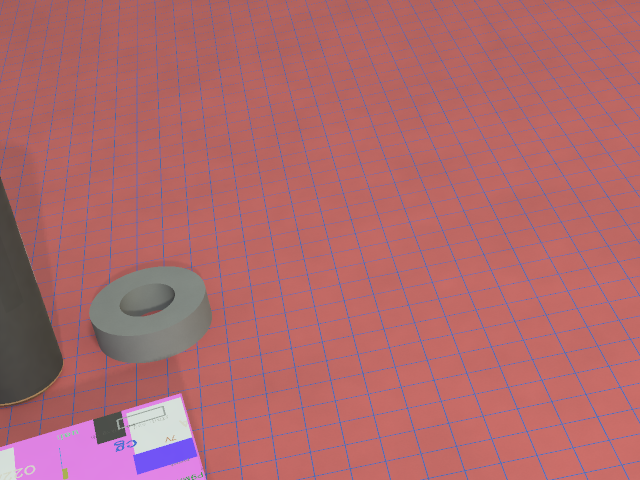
the spot at (94,243)/the spot at (1,205) farther from lens ... spot at (94,243)
point-to-point distance the spot at (1,205)–the spot at (504,141) (cm) ... 35.5
camera-to-spot at (140,378) distance (cm) ... 66.2
depth of the spot at (588,427) (cm) ... 57.4
